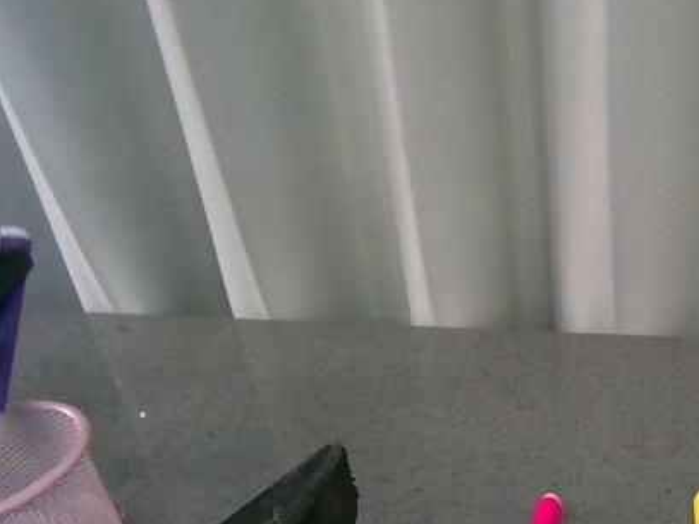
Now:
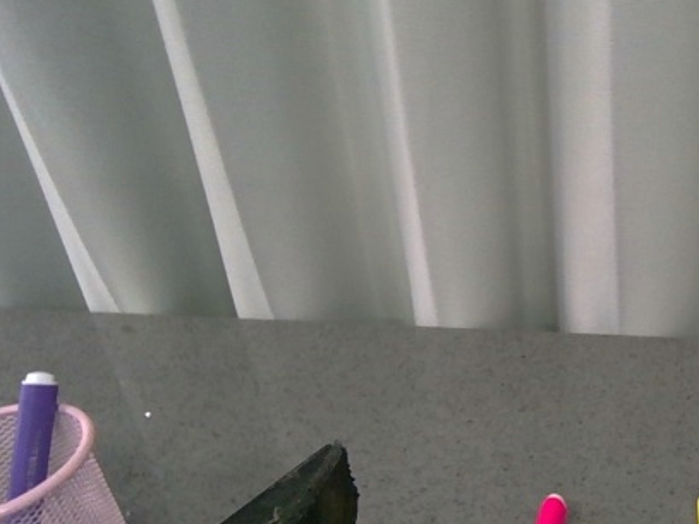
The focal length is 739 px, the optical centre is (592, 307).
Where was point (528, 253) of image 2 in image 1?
[524, 252]
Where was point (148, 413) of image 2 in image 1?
[143, 413]
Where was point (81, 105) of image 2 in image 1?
[76, 105]
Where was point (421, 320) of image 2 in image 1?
[417, 319]
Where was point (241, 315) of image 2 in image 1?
[236, 315]
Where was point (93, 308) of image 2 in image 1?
[88, 308]
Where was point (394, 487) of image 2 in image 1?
[390, 486]
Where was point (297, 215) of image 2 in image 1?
[293, 215]
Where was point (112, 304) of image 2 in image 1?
[107, 305]
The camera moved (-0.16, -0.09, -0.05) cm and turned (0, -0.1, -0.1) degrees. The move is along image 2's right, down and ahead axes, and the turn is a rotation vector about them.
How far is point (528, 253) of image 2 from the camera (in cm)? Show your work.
Match in image 1: (524, 252)
Lens distortion: small
Without the rotation = (524, 252) rotated by (0, 0.1, 0.1) degrees = (525, 252)
Parallax in x = 525 - 528 = -3 px, too small to triangulate
Depth ~ 65.6 cm
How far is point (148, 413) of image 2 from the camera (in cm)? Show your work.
Match in image 1: (143, 413)
Lens distortion: small
Without the rotation = (143, 413) rotated by (0, 0.1, 0.1) degrees = (145, 412)
Parallax in x = 145 - 148 = -3 px, too small to triangulate
Depth ~ 55.9 cm
